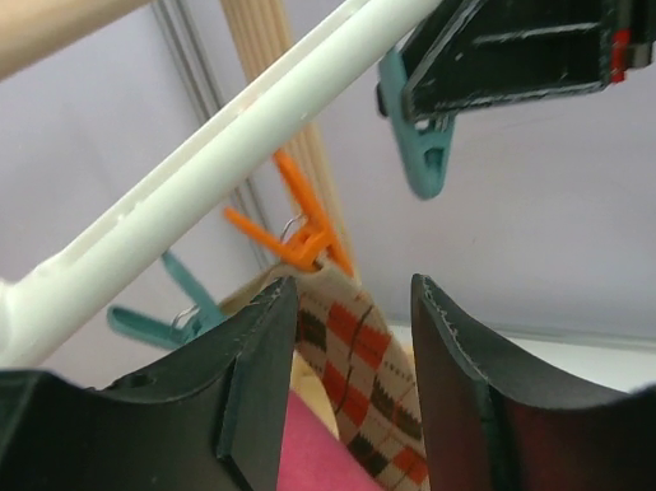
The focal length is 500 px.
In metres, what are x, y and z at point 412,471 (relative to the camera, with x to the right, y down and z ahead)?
(0.054, 0.145, 0.321)

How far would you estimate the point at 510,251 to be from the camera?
678 mm

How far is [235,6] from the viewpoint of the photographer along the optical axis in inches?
15.65

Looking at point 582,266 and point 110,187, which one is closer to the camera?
point 110,187

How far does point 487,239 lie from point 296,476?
498 mm

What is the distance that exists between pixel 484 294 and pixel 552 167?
0.23 metres

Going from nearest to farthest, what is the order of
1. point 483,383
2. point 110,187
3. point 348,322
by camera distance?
point 483,383
point 348,322
point 110,187

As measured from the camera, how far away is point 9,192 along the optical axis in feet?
1.53

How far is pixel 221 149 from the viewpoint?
0.16m

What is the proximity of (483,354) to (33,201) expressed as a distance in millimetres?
511

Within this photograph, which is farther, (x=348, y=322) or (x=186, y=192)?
(x=348, y=322)

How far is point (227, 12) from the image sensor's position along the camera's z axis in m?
0.40

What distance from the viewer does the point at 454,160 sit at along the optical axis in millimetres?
628

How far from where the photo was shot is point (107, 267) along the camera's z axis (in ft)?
0.54

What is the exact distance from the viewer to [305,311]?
228 millimetres

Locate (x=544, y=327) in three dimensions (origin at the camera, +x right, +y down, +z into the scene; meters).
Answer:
(0.321, 0.122, 0.727)

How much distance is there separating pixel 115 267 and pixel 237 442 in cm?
10.5

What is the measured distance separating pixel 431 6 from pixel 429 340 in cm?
12.0

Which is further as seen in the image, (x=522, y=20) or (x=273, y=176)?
(x=273, y=176)

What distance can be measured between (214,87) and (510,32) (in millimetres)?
575

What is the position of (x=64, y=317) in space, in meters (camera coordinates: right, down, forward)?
(-0.085, 0.023, 0.165)

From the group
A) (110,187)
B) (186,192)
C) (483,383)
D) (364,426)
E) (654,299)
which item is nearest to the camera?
(483,383)

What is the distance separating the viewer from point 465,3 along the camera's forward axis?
17.3cm
